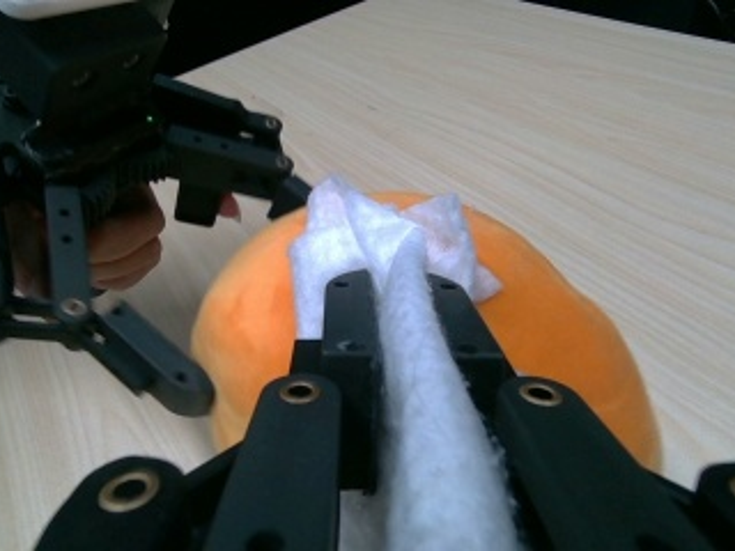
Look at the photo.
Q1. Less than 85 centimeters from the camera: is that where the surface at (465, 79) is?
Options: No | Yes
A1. Yes

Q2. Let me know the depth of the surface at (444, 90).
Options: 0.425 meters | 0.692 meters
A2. 0.425 meters

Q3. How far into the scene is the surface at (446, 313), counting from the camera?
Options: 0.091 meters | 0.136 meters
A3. 0.091 meters

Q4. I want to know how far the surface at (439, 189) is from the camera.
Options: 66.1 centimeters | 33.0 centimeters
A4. 33.0 centimeters

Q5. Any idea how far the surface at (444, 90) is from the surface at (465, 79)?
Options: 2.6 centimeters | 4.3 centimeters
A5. 2.6 centimeters

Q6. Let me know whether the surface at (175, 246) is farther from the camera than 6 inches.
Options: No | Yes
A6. Yes

